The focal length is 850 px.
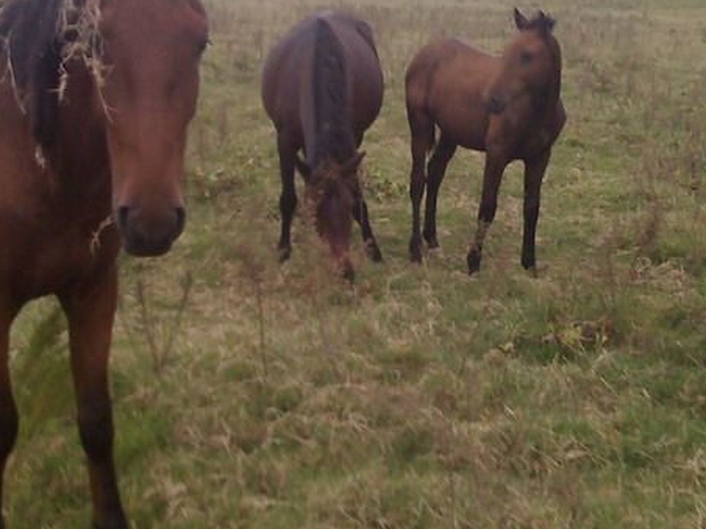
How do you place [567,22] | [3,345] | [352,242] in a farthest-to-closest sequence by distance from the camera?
[567,22], [352,242], [3,345]

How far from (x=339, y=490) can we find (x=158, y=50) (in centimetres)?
178

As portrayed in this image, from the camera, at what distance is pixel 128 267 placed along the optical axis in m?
5.49

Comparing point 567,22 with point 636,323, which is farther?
point 567,22

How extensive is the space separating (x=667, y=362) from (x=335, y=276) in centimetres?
190

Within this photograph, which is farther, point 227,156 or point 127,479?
point 227,156

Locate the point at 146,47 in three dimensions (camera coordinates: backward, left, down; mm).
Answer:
(-2021, 496, -521)

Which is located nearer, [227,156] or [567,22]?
[227,156]

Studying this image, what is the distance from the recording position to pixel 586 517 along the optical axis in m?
2.97

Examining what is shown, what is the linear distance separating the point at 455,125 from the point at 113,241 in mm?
4189

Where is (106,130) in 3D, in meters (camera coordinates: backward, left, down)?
(-2.14, 0.62, -0.34)

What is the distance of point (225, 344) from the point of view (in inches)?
178

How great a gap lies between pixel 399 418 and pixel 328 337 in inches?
33.6

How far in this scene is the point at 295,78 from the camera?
605cm

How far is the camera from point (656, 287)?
17.8 feet

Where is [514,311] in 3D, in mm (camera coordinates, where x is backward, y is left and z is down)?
(-5035, -964, 278)

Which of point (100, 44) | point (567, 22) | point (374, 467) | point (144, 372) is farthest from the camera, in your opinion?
point (567, 22)

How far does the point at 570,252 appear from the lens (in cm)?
624

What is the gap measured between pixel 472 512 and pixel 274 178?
525cm

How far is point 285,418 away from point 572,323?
72.4 inches

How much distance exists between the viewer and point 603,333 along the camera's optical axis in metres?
4.59

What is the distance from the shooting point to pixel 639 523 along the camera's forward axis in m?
2.92

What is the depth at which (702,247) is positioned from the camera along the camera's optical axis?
601 centimetres
